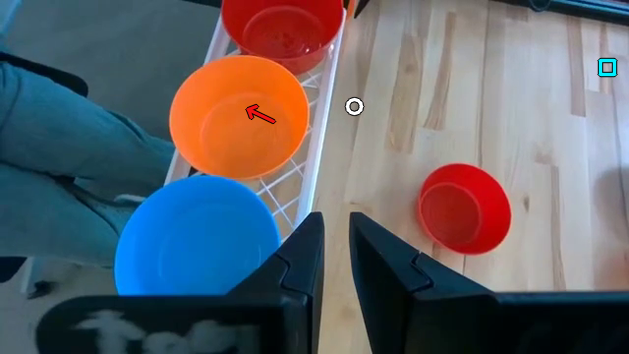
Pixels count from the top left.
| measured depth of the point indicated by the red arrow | 30.9cm. |
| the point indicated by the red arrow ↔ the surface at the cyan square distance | 61.4cm. |
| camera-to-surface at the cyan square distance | 53.4cm. |
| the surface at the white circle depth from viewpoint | 49.8cm. |
